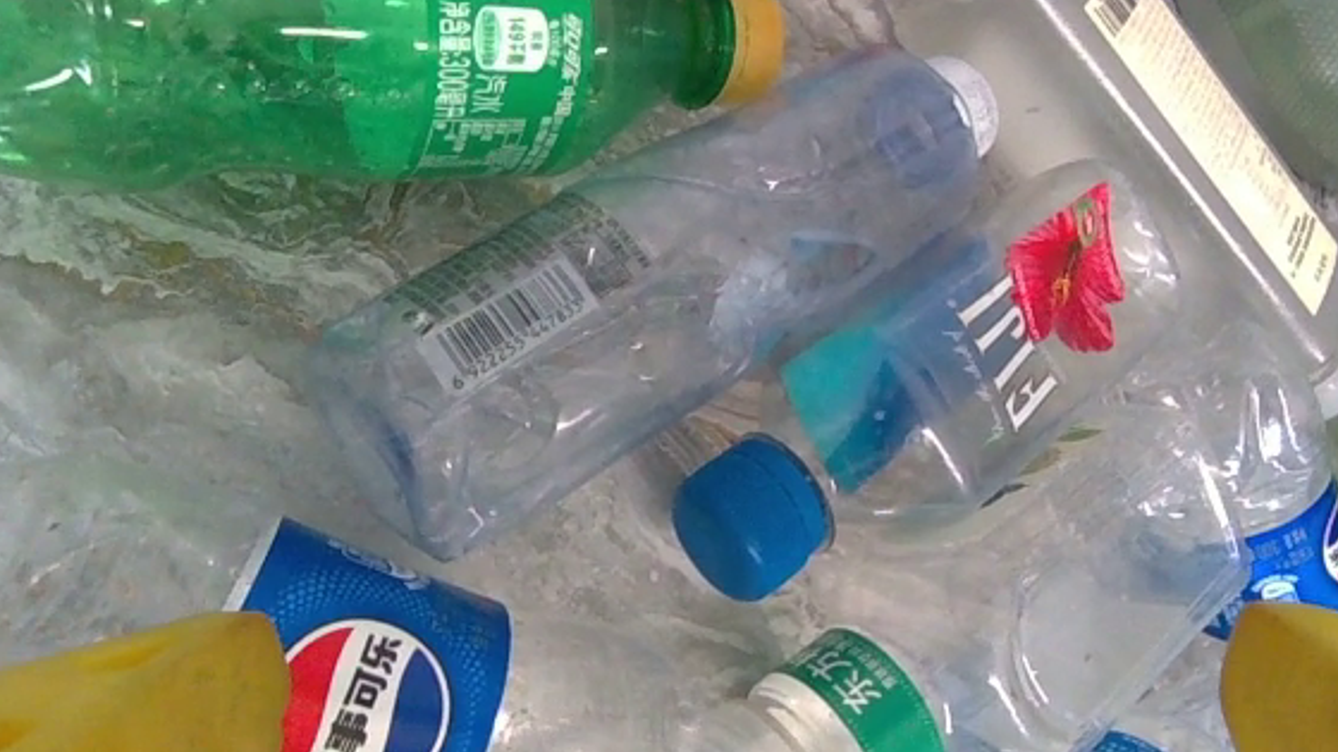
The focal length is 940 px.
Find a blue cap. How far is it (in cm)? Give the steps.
Pixel: (753, 512)
Edge pixels: (692, 560), (813, 479)
Apparent size = sqrt((813 - 692)^2 + (560 - 479)^2) = 146 px
True size ≈ 3.2 cm
Depth = focal length * true size / apparent size = 940 * 3.2 / 146 = 20.6 cm
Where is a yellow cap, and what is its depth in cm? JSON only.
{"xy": [758, 10], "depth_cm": 21.6}
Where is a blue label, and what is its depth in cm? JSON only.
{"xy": [397, 655], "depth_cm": 14.1}
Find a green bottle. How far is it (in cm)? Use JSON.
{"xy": [189, 3], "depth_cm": 13.8}
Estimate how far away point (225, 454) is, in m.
0.180
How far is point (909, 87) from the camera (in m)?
0.226
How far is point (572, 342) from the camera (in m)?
0.165
